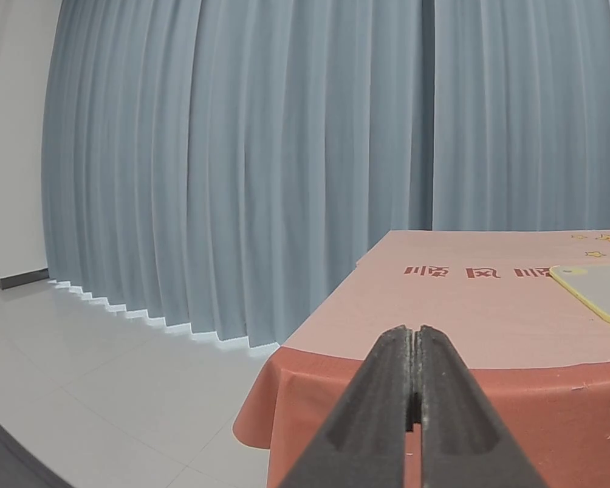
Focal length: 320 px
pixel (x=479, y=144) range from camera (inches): 41.5
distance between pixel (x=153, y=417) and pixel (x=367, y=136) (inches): 52.4
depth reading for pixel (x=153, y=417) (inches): 44.3
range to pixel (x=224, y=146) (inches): 59.5
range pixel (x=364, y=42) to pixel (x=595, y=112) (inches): 40.0
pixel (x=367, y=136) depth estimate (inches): 47.0
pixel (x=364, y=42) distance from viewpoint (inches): 44.1
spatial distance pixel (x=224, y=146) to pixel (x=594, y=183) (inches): 65.3
